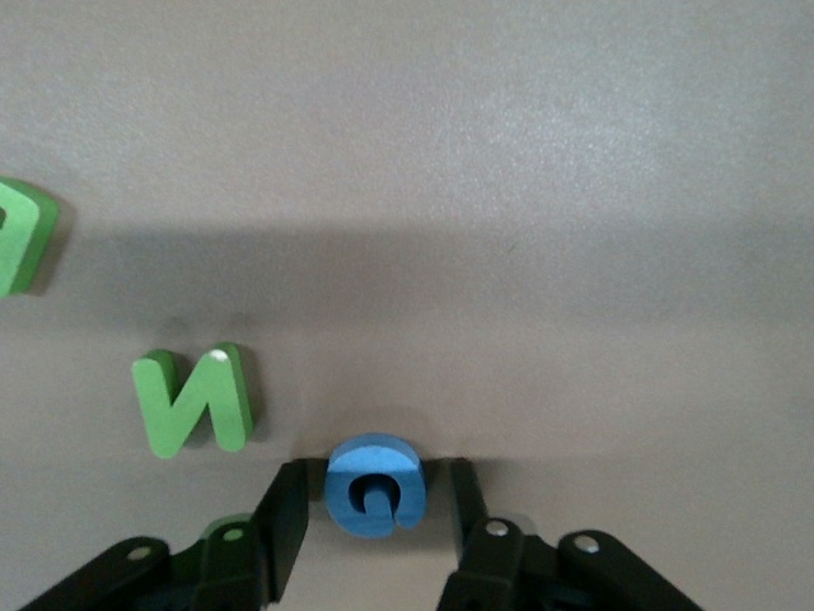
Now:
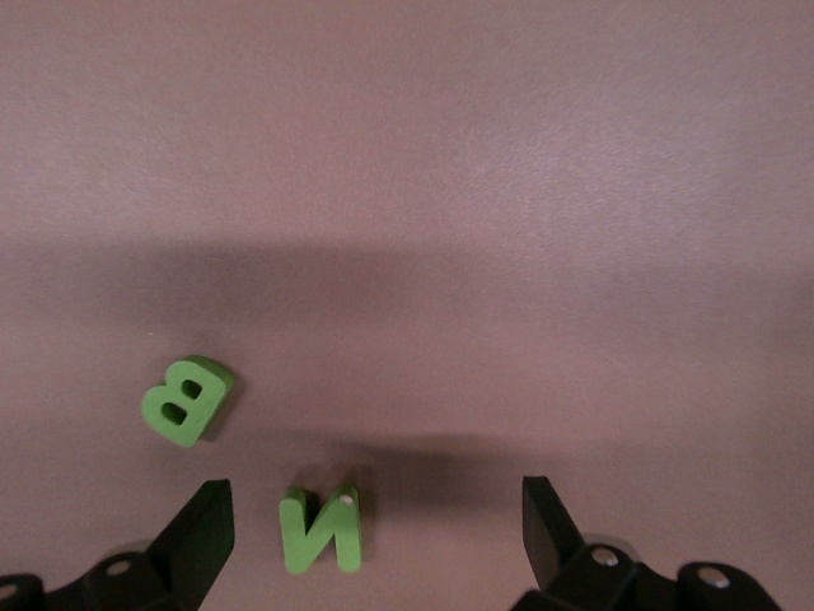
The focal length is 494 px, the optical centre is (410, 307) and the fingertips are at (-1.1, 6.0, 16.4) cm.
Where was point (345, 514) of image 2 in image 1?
[219, 374]
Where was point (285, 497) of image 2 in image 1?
[140, 358]
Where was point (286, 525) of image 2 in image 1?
[143, 393]
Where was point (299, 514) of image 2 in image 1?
[160, 379]
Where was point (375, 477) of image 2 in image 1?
[261, 335]
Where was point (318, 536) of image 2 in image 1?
[187, 406]
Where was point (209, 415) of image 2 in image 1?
[22, 252]
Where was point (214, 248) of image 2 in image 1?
out of view
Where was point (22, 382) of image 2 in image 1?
out of view
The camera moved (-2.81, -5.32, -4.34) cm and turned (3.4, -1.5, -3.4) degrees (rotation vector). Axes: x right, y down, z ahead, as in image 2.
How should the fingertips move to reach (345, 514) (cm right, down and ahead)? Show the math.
In image 1: (219, 374)
Lens distortion: small
Corrected for the turn = (219, 374) rotated by (-3.4, 1.5, 3.4) degrees = (228, 392)
Shift in y = 392 − 514 = -122 px
Pixels from centre = 392 − 307 = 85 px
Depth = (focal length × move down − pixels from centre × move ahead) / shift = (494 × (-5.32) − 85 × (-4.34)) / (-122) = (-2628.08 − (-368.9)) / (-122) = -2259.18 / (-122) = 18.5 cm
Right of the camera = (x − centre x) × depth / focal length = (345 − 410) × 18.5 / 494 = -2.4 cm
Down from the camera = (y − centre y) × depth / focal length = (514 − 307) × 18.5 / 494 = 7.8 cm
Offset = (right, down, depth) − fingertips = (-2.4, 7.8, 18.5) − (-1.1, 6.0, 16.4) = (-1.3, 1.8, 2.1) cm
Between the fingers? no
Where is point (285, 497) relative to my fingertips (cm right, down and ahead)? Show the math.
In image 1: (140, 358)
Lens distortion: small
Corrected for the turn = (140, 358) rotated by (-3.4, 1.5, 3.4) degrees = (151, 371)
Shift in x = 151 − 285 = -134 px
Pixels from centre = 151 − 410 = -259 px
Depth = (focal length × move right − pixels from centre × move ahead) / shift = (494 × (-2.81) − (-259) × (-4.34)) / (-134) = (-1388.14 − 1124.06) / (-134) = -2512.2 / (-134) = 18.7 cm
Right of the camera = (x − centre x) × depth / focal length = (285 − 410) × 18.7 / 494 = -4.7 cm
Down from the camera = (y − centre y) × depth / focal length = (497 − 307) × 18.7 / 494 = 7.2 cm
Offset = (right, down, depth) − fingertips = (-4.7, 7.2, 18.7) − (-1.1, 6.0, 16.4) = (-3.6, 1.2, 2.3) cm
Between the fingers? no
